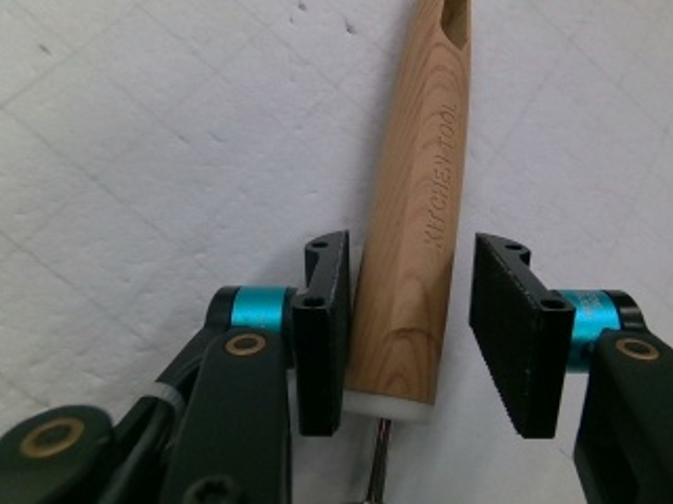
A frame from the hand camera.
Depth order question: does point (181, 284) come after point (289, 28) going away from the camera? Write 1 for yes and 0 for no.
0
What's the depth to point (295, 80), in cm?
12 cm.
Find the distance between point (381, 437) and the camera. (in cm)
10 cm.
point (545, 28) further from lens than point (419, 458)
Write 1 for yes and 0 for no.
1
